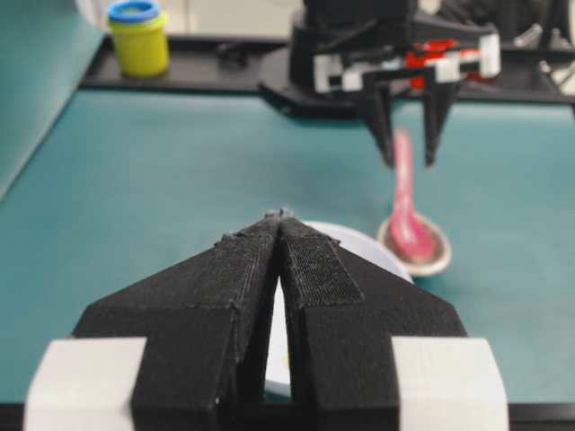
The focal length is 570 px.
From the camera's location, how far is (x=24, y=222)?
1.626ft

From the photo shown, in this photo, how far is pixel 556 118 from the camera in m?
0.634

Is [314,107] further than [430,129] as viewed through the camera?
Yes

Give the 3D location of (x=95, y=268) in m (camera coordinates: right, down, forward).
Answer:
(-0.144, 0.045, 0.451)

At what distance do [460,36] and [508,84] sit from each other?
0.309m

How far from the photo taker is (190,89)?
687 mm

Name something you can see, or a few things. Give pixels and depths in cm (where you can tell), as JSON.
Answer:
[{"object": "blue lid", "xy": [133, 16], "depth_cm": 66.1}, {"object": "bowl", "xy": [359, 247]}]

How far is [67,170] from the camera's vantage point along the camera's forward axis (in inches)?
21.95

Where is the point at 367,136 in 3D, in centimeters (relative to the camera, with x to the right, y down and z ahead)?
(9.5, -8.0, 60.6)

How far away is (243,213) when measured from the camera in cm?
50.5

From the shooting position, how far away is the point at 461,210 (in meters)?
0.508

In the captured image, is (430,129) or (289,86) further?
(289,86)

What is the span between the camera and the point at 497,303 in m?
0.422

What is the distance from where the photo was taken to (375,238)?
1.566 ft

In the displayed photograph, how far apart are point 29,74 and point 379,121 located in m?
0.374

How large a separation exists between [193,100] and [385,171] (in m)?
0.250

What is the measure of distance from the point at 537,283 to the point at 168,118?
1.338 ft
